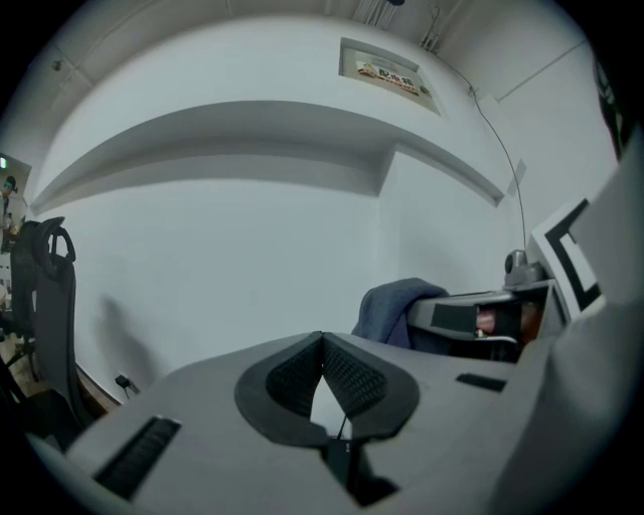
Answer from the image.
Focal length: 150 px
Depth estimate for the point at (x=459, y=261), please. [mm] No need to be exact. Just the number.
403
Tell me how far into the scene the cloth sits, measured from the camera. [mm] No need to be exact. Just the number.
123
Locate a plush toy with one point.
Plush toy not visible.
